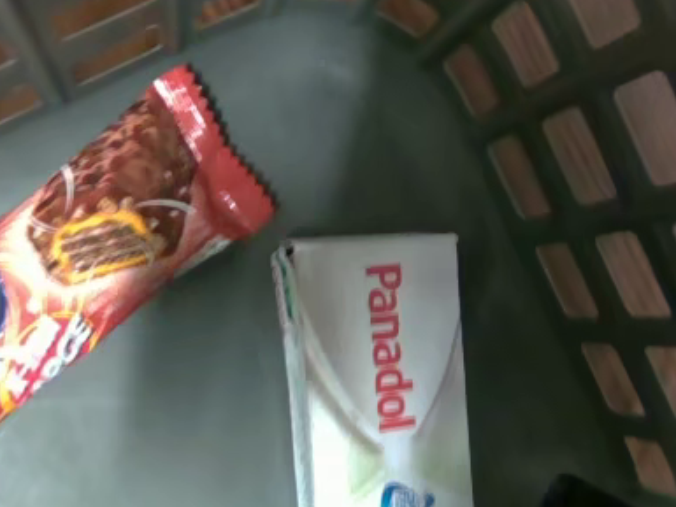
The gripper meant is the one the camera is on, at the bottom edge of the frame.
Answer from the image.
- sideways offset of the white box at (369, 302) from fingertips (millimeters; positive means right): 31
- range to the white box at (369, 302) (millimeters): 163
